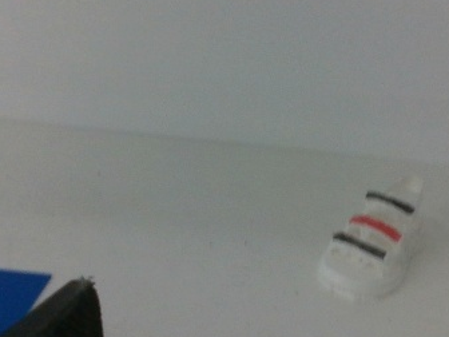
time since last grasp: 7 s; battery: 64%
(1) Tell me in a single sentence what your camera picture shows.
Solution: It shows a pale surface with a white, striped object on the right and a bit of blue and black at the lower left corner.
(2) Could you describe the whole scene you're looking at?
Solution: A pale, mostly empty surface stretches out in front of a plain light-coloured background. On the right lies a whitish, elongated object with two dark stripes and a red stripe between them. In the lower left corner there is a flat blue patch with something dark beside it.
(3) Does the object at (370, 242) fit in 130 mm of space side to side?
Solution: yes
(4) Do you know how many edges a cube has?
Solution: A cube has twelve edges.
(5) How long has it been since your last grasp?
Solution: 7 seconds.
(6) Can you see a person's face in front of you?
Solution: No, there is no face in view.
